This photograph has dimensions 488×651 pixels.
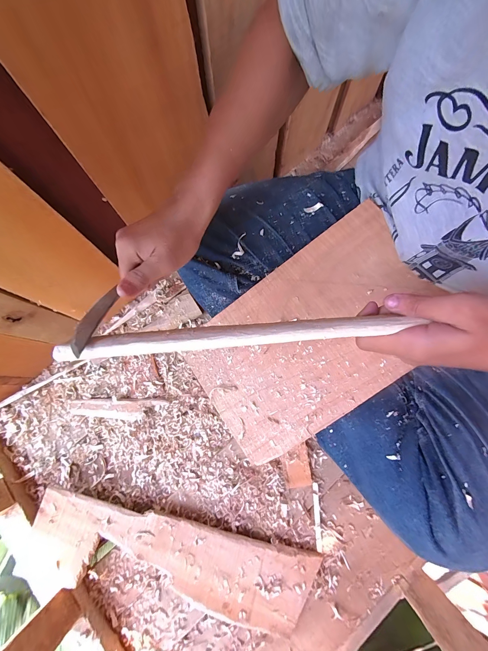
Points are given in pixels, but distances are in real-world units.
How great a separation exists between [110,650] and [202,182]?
2.220ft

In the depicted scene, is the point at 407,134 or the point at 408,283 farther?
the point at 408,283

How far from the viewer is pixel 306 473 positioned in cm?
49.5

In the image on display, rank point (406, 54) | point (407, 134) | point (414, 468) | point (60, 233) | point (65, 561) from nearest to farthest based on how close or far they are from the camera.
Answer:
point (406, 54), point (407, 134), point (414, 468), point (60, 233), point (65, 561)

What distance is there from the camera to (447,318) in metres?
0.210

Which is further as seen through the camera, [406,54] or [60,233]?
[60,233]

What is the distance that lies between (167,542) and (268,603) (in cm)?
18.7

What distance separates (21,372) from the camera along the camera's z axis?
19.56 inches

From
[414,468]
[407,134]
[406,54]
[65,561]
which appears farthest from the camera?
[65,561]

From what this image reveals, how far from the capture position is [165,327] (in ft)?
1.770

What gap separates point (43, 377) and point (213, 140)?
0.530 m

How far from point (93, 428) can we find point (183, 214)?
44.6 cm

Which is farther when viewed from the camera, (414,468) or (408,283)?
(408,283)

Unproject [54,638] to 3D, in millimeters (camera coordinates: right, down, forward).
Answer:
(-257, 425, 379)

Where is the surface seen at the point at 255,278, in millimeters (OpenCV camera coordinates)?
(17, -67, 396)

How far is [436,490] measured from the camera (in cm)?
27.0

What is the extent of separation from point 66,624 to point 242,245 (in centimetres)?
59.5

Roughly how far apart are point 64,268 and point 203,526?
457 millimetres

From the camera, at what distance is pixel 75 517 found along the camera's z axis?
0.458m

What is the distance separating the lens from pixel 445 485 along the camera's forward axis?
27.5 cm

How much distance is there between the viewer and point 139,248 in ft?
0.884

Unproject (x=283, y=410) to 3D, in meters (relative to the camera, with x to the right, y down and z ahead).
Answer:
(0.049, 0.107, 0.352)

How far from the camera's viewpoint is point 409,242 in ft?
0.989
